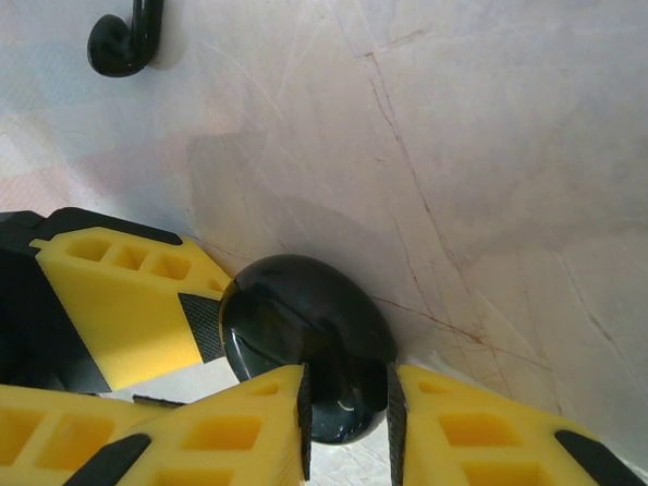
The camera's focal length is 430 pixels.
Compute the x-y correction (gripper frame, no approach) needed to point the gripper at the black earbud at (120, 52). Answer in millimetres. left 60, up 64
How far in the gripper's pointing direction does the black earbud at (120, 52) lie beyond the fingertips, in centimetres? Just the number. 5.2
